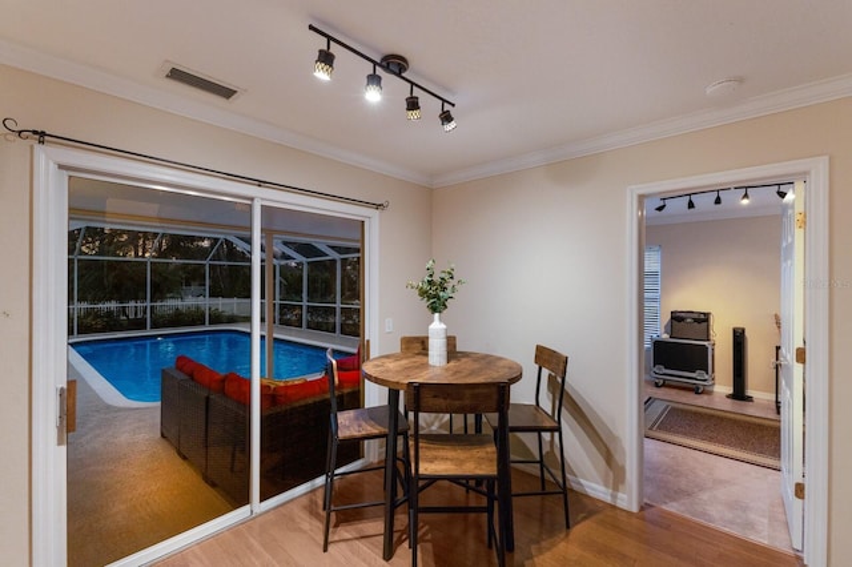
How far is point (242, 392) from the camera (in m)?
2.566
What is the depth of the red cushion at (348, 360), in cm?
329.5
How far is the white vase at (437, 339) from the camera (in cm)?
238.7
